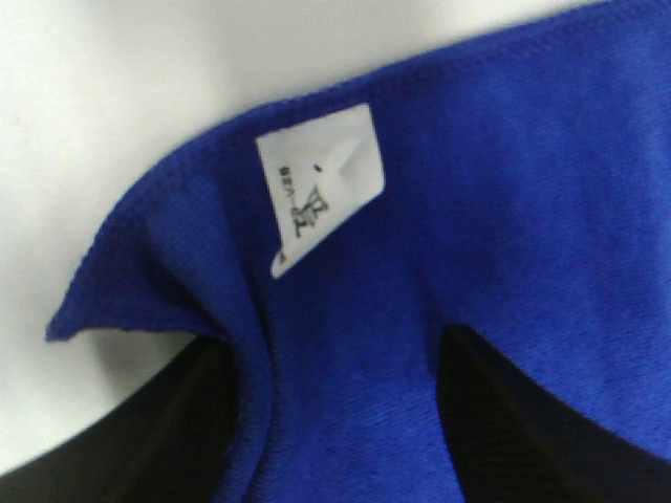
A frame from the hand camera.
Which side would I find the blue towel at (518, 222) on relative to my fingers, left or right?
Right
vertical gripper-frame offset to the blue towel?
Up 3 cm
